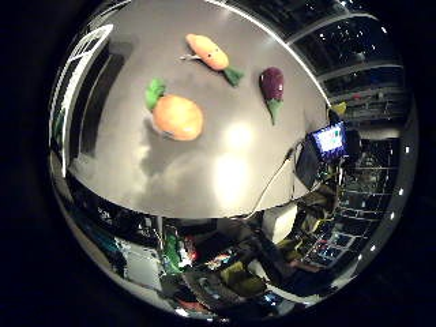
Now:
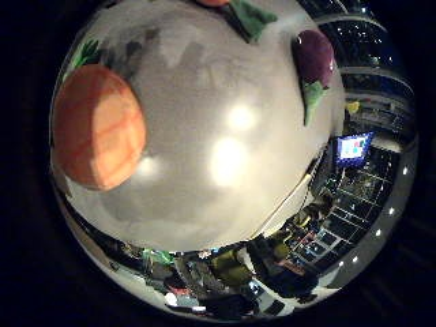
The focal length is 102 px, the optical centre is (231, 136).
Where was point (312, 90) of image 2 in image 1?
[271, 104]
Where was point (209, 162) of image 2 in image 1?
[221, 141]
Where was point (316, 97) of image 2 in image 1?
[275, 107]
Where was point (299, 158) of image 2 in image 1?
[274, 146]
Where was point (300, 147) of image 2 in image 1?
[273, 139]
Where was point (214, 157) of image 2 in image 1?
[223, 139]
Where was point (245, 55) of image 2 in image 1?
[233, 94]
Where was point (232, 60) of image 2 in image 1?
[227, 98]
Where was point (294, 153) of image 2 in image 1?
[269, 142]
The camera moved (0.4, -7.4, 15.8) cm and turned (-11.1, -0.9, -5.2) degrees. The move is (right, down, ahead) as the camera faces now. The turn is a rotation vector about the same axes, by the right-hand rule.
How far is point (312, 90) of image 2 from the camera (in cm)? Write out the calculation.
Same point in image 1: (271, 104)
Lens distortion: too large to triangulate
Depth ≈ 15.3 cm
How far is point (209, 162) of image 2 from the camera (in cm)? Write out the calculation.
Same point in image 1: (221, 141)
Lens distortion: small
Without the rotation = (221, 141) rotated by (11.1, 0.9, 5.2) degrees = (223, 120)
Disparity in y = 120 − 162 = -42 px
Pixels from centre = 120 − 136 = -16 px
Depth = (focal length × move down − pixels from centre × move ahead) / disparity = (102 × (-7.4) − (-16) × 15.8) / (-42) = (-754.8 − (-252.8)) / (-42) = -502 / (-42) = 12.0 cm
